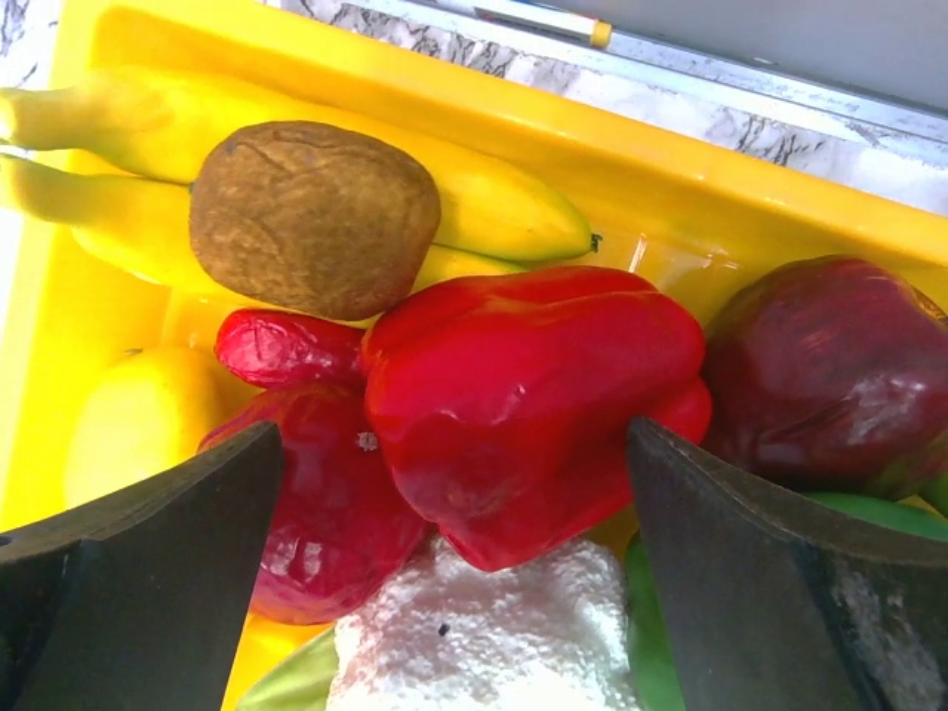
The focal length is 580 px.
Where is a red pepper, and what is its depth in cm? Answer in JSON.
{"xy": [508, 381], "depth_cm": 12.9}
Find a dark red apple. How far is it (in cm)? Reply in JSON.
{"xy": [827, 362], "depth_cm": 14.5}
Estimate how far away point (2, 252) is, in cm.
23.9
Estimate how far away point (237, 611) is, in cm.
12.0
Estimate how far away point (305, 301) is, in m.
0.159
